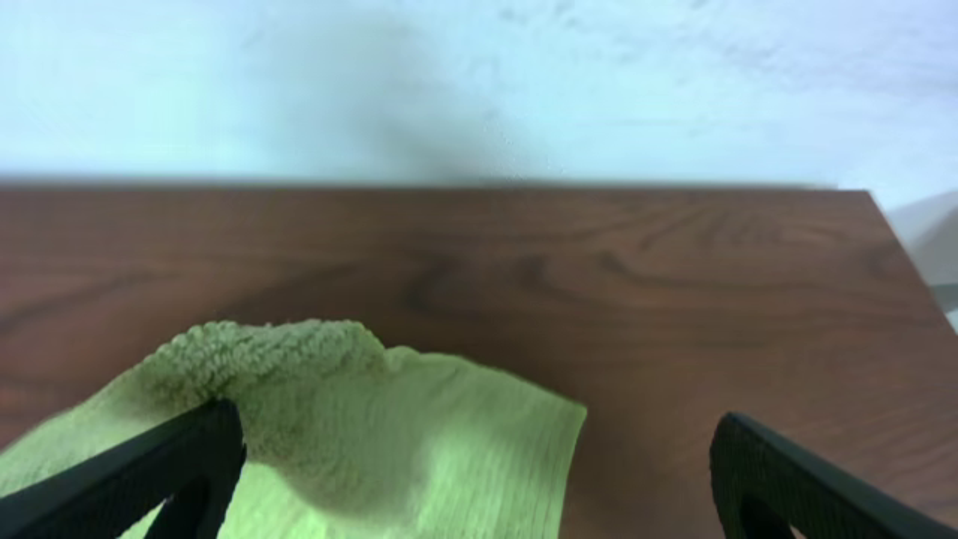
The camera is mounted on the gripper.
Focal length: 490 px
**For the tool to point directly at the green cloth at x=410, y=446, does it move up or down in the camera picture?
A) up
B) down**
B) down

**Does the green cloth at x=410, y=446 sit on the left-hand side of the gripper in this picture?
A) Yes
B) No**
A) Yes

**Along the approach direction, how far is the green cloth at x=410, y=446 past the fingertips?
A) 9.6 cm
B) 14.1 cm
C) 4.5 cm
D) 6.6 cm**
B) 14.1 cm

